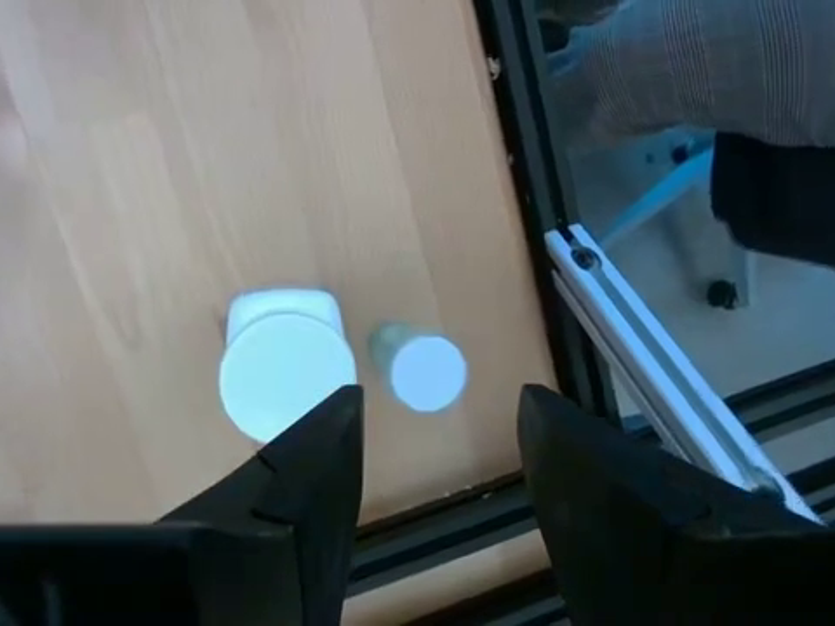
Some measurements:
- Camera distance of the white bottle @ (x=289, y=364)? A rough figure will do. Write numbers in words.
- Sixteen centimetres
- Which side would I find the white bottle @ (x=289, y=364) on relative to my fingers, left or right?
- Left
